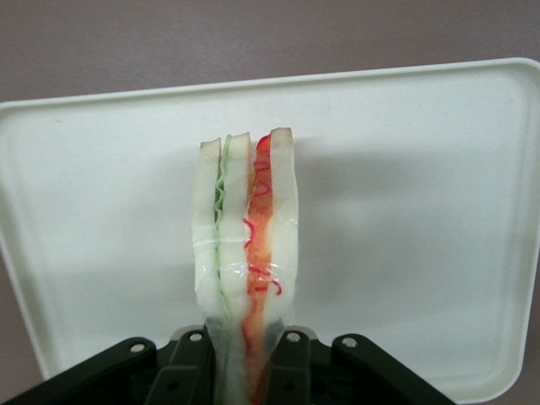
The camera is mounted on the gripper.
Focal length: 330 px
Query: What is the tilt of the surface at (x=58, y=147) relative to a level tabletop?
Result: 1 deg
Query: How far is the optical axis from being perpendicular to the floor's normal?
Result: 76 deg
